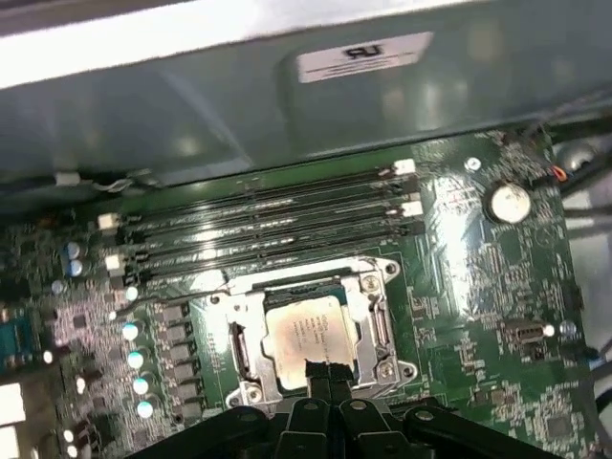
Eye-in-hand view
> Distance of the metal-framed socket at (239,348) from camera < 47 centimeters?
Yes.
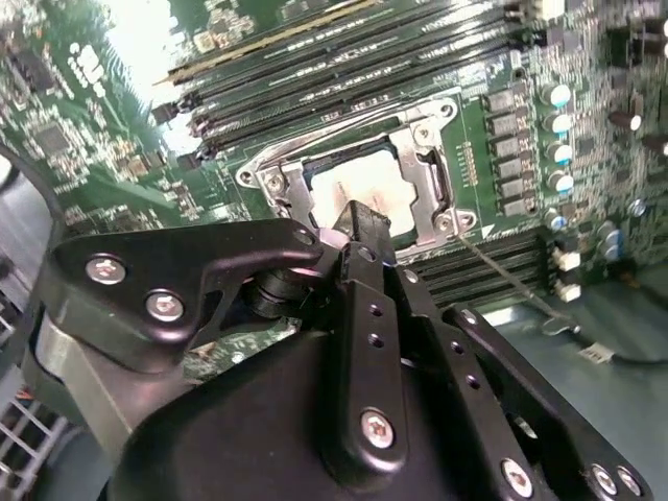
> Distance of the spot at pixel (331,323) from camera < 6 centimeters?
No.
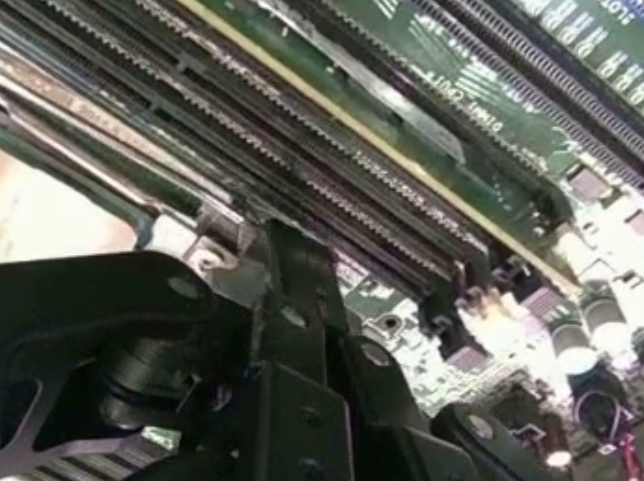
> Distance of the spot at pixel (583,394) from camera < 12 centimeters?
No.
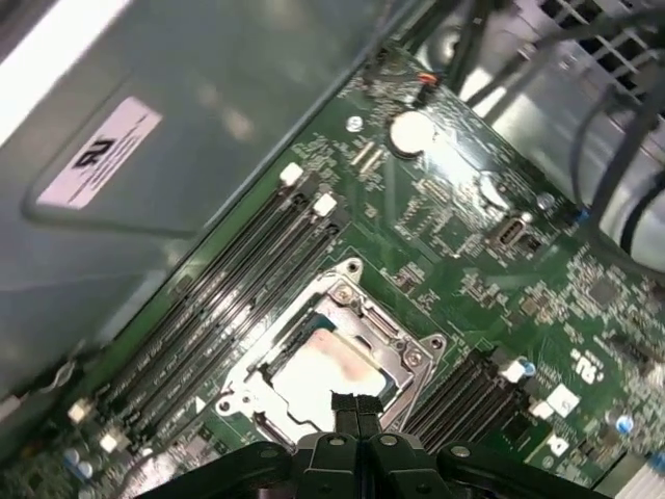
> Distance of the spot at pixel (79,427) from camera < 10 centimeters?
No.
